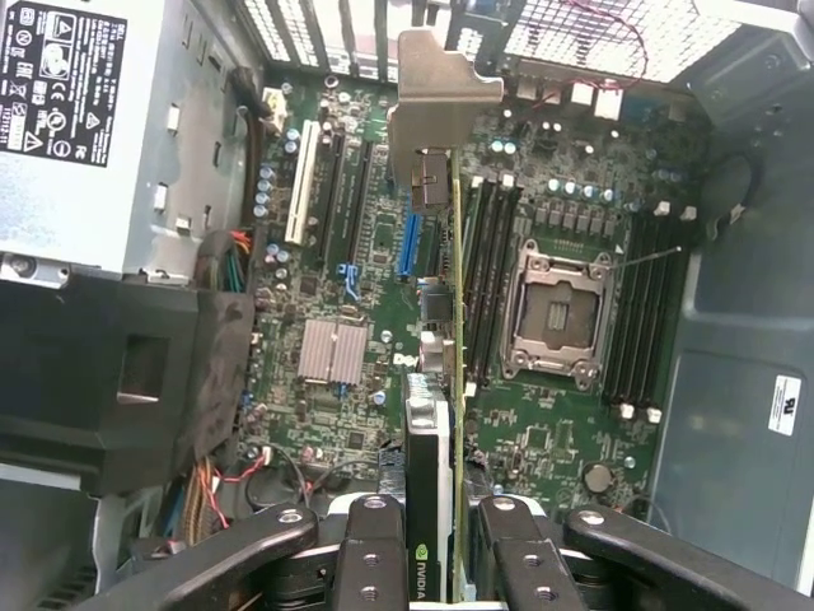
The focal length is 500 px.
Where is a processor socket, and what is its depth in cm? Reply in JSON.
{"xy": [561, 298], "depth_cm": 36.6}
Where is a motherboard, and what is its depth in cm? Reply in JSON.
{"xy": [580, 229], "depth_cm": 36.5}
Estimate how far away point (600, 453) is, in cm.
37.3
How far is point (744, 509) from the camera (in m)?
0.276
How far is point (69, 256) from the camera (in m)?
0.214
